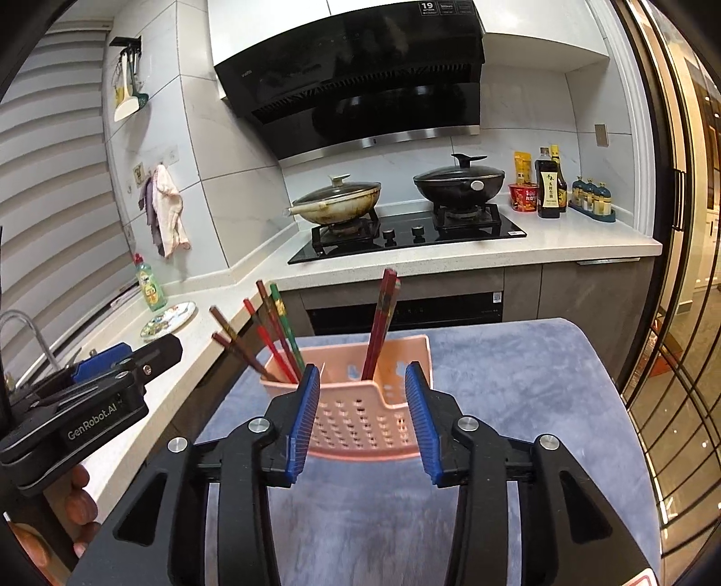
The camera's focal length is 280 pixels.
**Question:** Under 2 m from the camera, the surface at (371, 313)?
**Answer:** yes

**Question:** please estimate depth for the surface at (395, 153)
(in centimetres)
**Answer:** about 108.3 cm

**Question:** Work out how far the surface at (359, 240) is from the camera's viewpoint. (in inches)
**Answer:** about 36.8 in

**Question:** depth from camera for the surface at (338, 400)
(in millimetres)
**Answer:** about 271 mm

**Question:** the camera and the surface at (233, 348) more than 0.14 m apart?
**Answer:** yes

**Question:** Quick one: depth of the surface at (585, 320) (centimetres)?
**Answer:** about 69.9 cm

